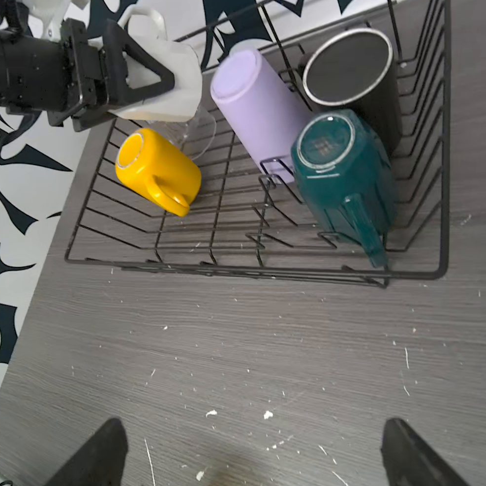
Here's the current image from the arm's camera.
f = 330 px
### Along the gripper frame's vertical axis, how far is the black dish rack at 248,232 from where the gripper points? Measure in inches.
4 down

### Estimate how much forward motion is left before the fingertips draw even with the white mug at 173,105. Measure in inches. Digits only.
13

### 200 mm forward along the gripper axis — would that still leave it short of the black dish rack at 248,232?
Yes

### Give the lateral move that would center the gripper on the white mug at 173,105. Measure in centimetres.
10 left

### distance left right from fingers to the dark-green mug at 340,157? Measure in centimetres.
6 right

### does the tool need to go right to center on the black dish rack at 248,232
No

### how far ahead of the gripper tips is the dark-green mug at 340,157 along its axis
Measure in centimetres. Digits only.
19

